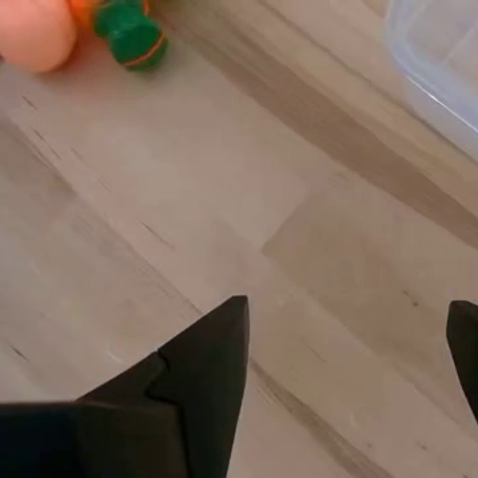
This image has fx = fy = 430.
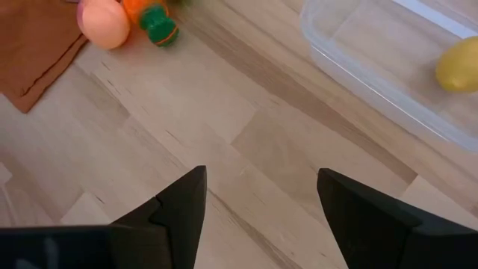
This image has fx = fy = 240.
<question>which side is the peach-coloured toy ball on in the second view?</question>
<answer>Left.</answer>
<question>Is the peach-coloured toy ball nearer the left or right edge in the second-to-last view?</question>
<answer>Left.</answer>
